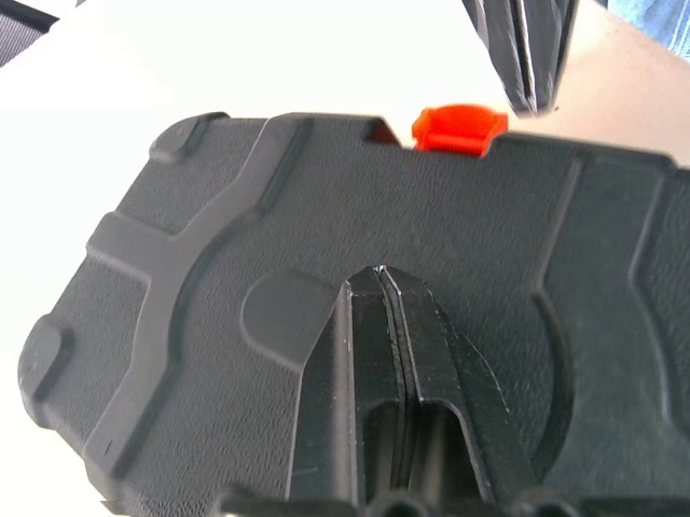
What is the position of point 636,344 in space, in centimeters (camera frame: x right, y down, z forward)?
(5.9, 1.7, 8.5)

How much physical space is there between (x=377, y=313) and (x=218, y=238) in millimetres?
76

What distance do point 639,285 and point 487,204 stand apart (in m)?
0.04

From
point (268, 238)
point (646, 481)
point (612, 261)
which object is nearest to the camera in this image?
point (646, 481)

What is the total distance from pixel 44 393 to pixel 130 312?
1.59 inches

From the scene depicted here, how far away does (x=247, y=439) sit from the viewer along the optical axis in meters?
0.10

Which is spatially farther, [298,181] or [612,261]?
[298,181]

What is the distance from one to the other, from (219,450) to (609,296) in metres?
0.10

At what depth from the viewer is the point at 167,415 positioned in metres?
0.11

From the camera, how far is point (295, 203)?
0.13 m

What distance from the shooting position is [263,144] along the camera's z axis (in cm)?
14.5

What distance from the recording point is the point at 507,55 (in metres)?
0.10

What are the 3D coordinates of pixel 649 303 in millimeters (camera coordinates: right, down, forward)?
(64, 9, 88)

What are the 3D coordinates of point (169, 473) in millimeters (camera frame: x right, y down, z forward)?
(-45, 55, 107)

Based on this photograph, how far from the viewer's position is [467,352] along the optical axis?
0.239 ft

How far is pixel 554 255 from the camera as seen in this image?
99 millimetres

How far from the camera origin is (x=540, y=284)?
0.318 feet

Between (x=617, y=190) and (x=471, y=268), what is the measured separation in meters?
0.04

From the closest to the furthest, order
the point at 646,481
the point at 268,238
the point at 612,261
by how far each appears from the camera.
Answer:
the point at 646,481, the point at 612,261, the point at 268,238

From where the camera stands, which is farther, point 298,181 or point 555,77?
point 298,181

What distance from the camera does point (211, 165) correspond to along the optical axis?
0.505 ft

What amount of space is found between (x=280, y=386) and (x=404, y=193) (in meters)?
0.06

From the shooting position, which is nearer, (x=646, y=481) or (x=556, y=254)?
(x=646, y=481)
